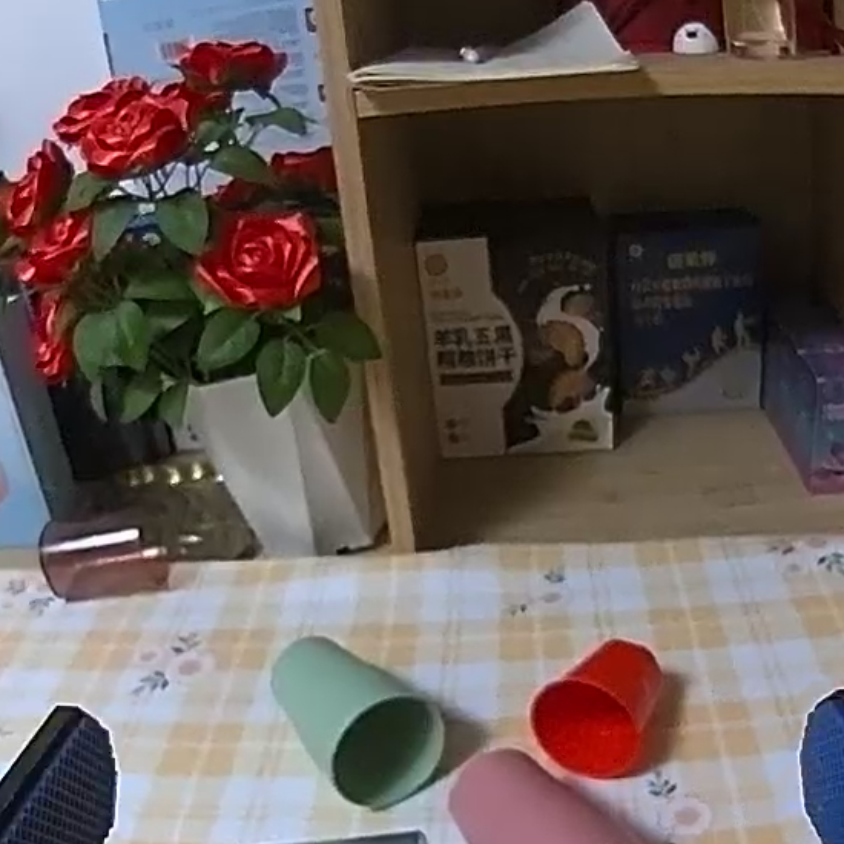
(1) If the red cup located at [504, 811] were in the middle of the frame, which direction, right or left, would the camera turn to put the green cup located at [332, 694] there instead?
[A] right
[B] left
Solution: B
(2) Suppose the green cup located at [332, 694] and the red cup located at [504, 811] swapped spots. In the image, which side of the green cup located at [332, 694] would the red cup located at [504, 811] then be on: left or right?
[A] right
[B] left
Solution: B
